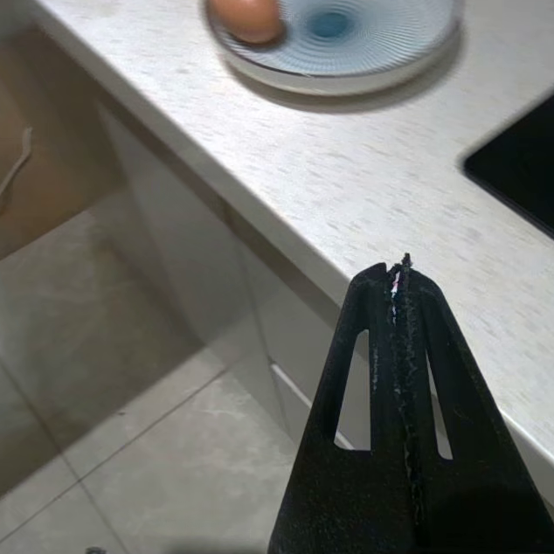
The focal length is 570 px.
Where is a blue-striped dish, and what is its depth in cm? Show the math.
Location: (359, 44)
Opposite edges: (222, 46), (446, 46)
Span in the image = 446 − 222 = 224 px
Actual span ≈ 14.5 cm
Depth = focal length × actual span / span in the image = 570 × 14.5 / 224 = 36.9 cm
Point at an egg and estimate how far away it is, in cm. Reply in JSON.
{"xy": [247, 24], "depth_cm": 37.9}
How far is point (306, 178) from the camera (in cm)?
33.6
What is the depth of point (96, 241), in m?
1.35
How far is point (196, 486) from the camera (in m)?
1.06
